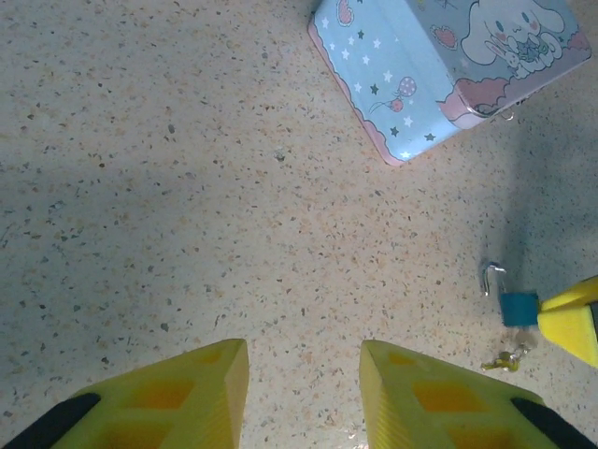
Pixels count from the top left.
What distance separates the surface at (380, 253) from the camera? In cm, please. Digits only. 23.6
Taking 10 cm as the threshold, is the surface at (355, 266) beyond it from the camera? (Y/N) Y
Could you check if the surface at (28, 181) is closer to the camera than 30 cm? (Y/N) Y
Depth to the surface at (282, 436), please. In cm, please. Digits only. 18.2
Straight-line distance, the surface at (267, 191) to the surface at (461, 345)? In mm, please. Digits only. 165
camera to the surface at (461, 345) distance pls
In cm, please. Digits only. 24.3
